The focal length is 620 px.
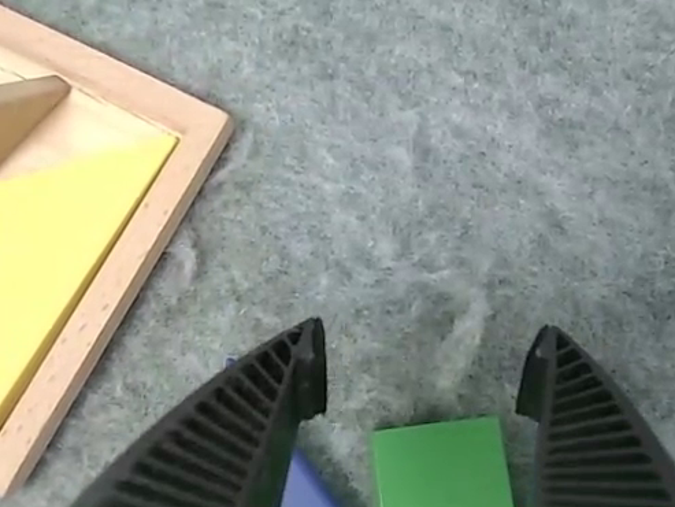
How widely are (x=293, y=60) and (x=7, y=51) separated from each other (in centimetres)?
9.8

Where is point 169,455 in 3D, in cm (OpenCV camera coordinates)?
(-2.4, 2.9, 9.2)

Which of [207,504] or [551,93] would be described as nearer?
[207,504]

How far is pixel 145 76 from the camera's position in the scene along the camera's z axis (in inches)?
8.04

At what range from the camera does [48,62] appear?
0.21 metres

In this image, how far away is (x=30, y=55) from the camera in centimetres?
21.0

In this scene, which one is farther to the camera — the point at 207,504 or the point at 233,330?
the point at 233,330

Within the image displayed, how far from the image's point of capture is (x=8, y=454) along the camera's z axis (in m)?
0.18

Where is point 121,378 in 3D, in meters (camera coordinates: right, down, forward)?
(-0.065, 0.038, 0.191)

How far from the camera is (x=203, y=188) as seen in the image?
0.20 meters

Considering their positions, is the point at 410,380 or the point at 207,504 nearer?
the point at 207,504

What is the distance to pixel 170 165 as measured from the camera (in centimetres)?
19.8

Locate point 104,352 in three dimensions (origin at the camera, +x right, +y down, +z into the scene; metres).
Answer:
(-0.071, 0.030, 0.194)

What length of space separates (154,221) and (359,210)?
0.06m

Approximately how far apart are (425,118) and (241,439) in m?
0.14

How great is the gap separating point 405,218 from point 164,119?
8.4 cm

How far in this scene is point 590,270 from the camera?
0.630 ft

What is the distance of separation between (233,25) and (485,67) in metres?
0.09

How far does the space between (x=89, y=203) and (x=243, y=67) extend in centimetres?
6.7

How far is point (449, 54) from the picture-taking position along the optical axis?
209 mm

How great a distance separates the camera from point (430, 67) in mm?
208
